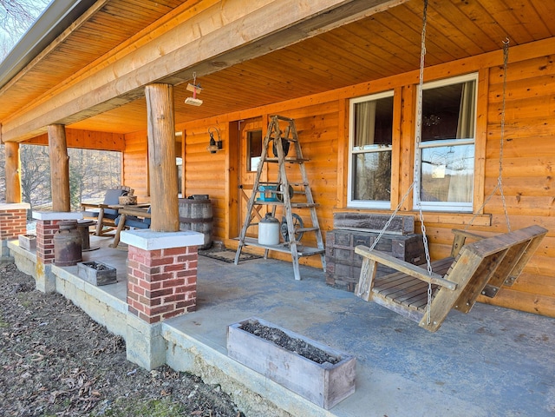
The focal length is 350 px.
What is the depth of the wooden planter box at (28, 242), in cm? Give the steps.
Edges: (18, 242), (36, 242)
Actual size ≈ 28.1 cm
Apparent size = 36 − 18 = 18 px
Depth = focal length × actual size ÷ apparent size = 350 × 28.1 ÷ 18 = 546.4 cm
